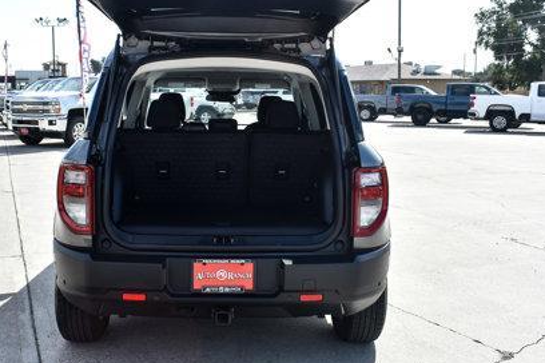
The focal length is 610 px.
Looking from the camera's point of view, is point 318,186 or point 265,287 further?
point 318,186

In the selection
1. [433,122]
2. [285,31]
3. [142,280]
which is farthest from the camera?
[433,122]

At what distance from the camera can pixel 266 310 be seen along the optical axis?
10.1 ft

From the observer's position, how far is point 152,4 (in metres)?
3.28

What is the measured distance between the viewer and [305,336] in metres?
3.85

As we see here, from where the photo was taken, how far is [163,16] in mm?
3430

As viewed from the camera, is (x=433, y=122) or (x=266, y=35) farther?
(x=433, y=122)

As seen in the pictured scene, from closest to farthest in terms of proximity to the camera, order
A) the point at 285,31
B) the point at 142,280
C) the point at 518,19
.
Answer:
the point at 142,280 → the point at 285,31 → the point at 518,19

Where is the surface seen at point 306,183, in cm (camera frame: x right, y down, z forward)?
(23, 1, 409)

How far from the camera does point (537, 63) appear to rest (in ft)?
193

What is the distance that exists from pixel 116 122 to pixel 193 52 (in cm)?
63

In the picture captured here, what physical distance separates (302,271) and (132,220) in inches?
40.6

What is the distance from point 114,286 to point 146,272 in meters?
0.18

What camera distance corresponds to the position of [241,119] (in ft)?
26.5

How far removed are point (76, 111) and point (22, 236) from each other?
9.65 meters

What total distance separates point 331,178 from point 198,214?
86 cm

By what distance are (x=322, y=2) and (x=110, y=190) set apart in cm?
155

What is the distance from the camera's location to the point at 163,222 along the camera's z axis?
340cm

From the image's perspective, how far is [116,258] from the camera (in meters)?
3.03

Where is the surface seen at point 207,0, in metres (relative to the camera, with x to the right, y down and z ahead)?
(-0.35, -0.99, 3.25)

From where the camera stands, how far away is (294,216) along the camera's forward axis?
3753 mm

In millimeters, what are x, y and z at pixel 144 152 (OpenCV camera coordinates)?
(-841, -189, 3956)
